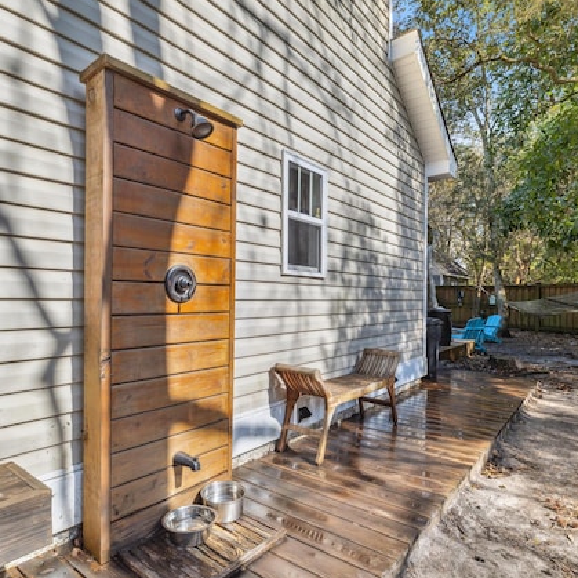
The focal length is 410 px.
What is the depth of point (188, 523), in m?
2.23
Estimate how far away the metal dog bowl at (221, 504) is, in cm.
245.5
